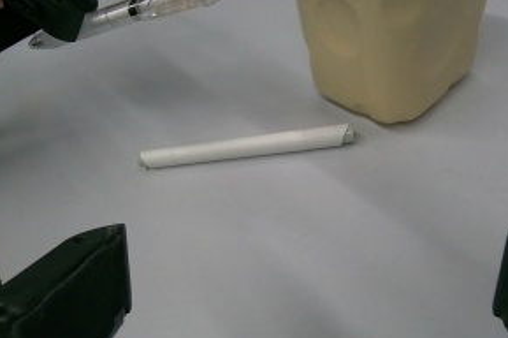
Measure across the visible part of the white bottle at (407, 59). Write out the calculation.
True size: about 9.5 cm
Edges: (310, 59), (471, 59)
Size in the image = 471 - 310 = 161 px
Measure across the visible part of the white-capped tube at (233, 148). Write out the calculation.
True size: about 14.2 cm
Edges: (141, 161), (354, 133)
Size in the image = sqrt((354 - 141)^2 + (161 - 133)^2) = 215 px
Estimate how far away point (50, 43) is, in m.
0.229
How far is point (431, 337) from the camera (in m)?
0.156
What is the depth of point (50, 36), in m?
0.226
